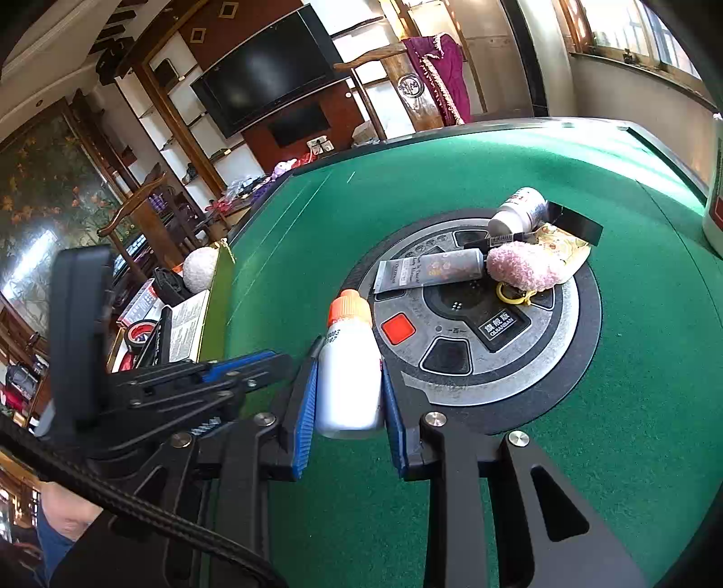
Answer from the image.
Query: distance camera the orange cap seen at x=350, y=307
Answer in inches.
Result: about 5.2 in
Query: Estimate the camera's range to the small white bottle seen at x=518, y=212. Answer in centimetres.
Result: about 19.8 cm
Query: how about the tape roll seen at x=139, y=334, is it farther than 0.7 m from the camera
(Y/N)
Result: N
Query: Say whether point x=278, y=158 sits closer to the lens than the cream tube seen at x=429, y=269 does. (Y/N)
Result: N
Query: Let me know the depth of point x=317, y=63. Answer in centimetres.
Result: about 143.1 cm
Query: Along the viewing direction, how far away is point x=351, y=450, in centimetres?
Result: about 16.6 cm
